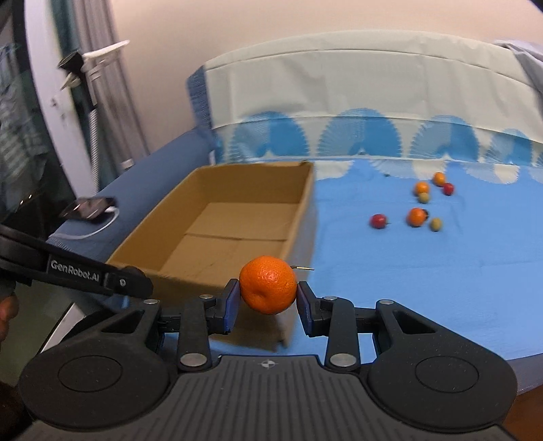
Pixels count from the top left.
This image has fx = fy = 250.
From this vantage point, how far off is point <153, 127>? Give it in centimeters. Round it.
108 cm

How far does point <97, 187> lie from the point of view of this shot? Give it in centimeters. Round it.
80 cm

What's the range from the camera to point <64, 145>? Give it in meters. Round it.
0.87 m

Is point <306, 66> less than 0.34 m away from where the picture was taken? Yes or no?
no

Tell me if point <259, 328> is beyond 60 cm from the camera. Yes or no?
no

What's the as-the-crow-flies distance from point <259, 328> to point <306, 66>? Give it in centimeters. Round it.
72 cm

